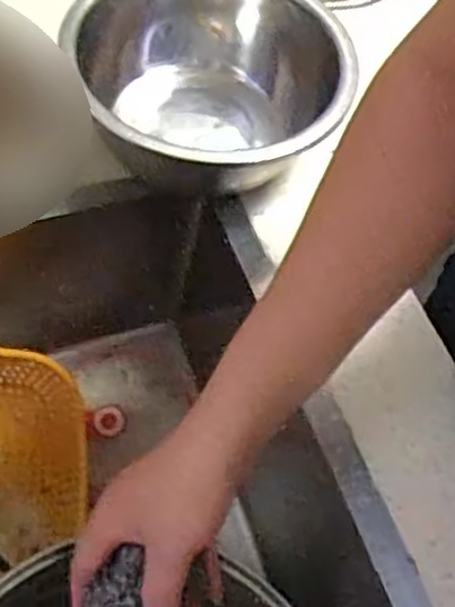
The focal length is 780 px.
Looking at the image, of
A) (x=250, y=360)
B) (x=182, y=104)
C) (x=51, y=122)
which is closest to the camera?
(x=250, y=360)

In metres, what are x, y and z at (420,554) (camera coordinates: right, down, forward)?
(0.119, 0.154, 0.526)

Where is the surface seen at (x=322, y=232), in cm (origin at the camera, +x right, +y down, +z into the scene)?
(5.3, -4.0, 44.2)

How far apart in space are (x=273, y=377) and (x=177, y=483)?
0.081 meters

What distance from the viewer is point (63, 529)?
688mm

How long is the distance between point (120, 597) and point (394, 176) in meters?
0.282

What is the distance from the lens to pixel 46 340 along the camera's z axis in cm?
76.8

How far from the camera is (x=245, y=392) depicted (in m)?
0.450

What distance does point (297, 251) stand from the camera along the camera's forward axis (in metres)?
0.447

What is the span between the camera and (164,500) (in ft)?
1.514

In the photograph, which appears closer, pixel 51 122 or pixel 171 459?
pixel 171 459

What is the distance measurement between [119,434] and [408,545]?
12.10 inches

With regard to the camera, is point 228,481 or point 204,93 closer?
point 228,481

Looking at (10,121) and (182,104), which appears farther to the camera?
(182,104)

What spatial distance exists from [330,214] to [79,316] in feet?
1.244

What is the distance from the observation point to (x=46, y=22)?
91.1 cm

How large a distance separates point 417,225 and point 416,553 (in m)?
0.217

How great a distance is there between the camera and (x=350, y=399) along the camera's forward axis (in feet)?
1.853

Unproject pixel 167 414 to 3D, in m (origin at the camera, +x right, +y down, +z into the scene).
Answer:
(-0.058, 0.104, 0.764)

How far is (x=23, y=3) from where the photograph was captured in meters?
0.882

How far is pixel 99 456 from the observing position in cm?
73.8

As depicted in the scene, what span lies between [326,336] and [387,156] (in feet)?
0.348

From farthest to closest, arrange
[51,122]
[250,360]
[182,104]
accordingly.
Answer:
[182,104] → [51,122] → [250,360]
